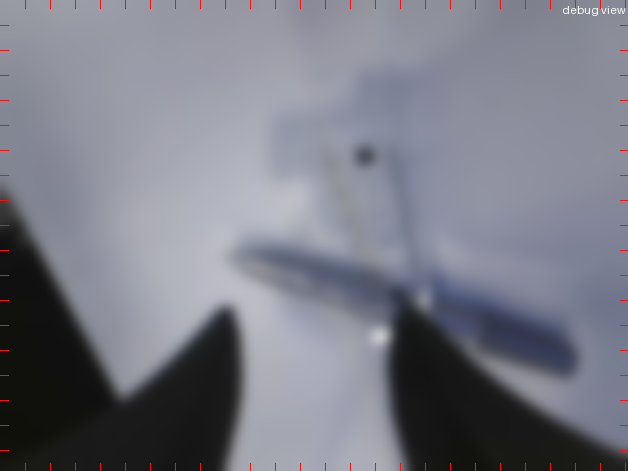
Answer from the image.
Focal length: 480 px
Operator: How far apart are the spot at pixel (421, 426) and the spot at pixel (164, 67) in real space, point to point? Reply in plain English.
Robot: That's roughly 0.152 meters.
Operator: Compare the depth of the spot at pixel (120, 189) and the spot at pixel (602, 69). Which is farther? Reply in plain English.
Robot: The spot at pixel (120, 189) is the more distant one.
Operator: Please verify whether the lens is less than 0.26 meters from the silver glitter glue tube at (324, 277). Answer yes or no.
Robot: Yes
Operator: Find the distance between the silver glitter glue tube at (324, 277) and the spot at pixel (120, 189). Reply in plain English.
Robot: Estimated: 0.090 meters.
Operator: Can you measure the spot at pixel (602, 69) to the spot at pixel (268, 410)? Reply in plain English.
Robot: My estimate is 0.182 meters.
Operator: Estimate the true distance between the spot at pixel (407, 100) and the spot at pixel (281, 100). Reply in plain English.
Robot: That's roughly 0.045 meters.
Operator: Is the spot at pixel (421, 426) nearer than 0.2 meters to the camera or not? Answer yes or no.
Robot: Yes
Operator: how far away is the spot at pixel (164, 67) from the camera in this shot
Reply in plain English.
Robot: 0.182 meters or so.
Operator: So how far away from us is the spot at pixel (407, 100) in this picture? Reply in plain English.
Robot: I'd estimate 0.169 meters.
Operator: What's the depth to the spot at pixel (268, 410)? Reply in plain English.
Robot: About 0.210 meters.
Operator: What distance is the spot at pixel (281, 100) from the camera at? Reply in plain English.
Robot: Estimated at 0.177 meters.
